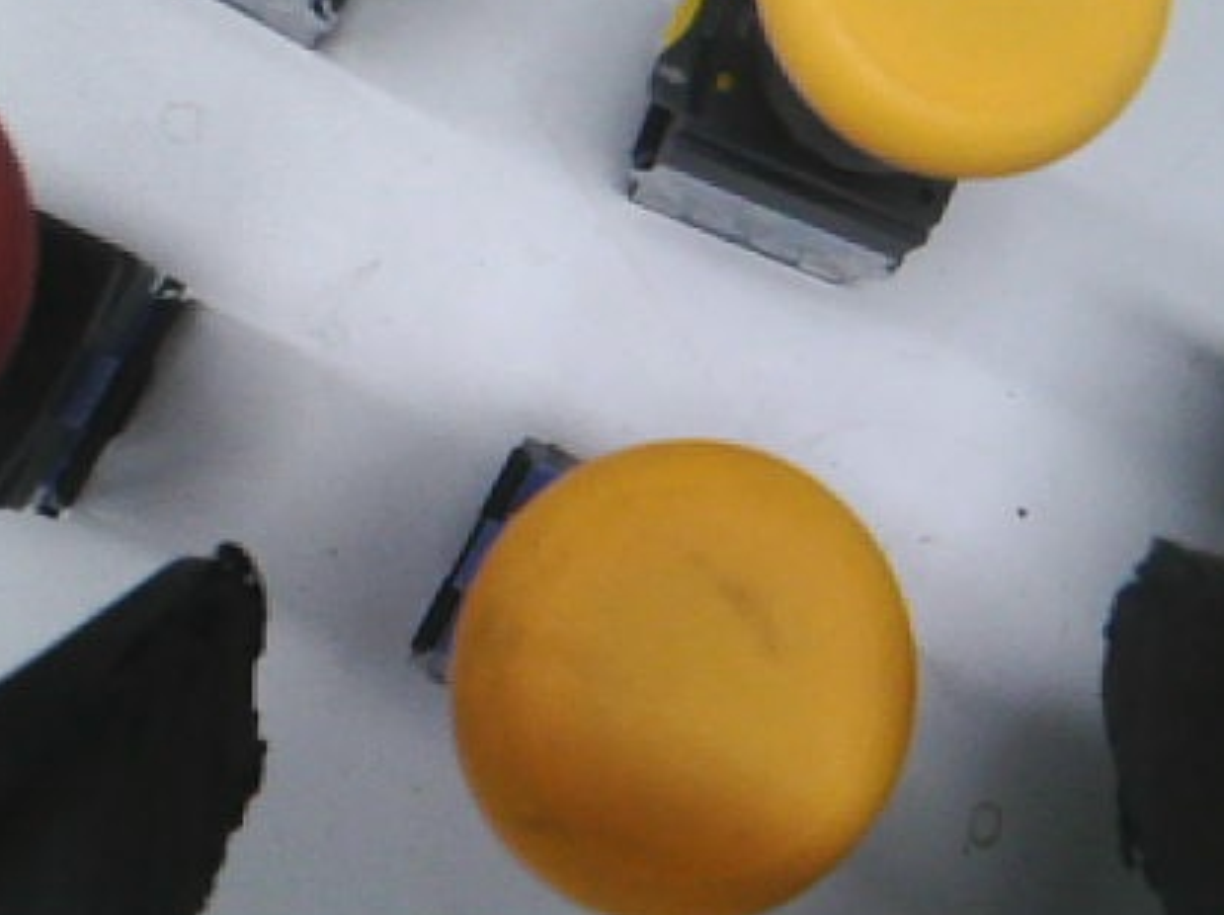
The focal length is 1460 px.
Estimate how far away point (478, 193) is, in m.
0.196
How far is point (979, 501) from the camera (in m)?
0.205
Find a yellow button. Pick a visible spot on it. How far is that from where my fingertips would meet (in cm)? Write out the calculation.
Where the fingertips would meet: pixel (691, 739), depth ≈ 11.6 cm
Yellow button: pixel (683, 667), depth ≈ 11.9 cm
Ahead = object depth - fingertip depth = 11.9 - 11.6 = 0.3 cm
Right of the fingertips ≈ -0.1 cm
Down from the fingertips ≈ -0.5 cm
Total distance = √(ahead² + right² + down²) = √(0.3² + (-0.1)² + (-0.5)²) = 0.6 cm
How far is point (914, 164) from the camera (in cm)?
13.2
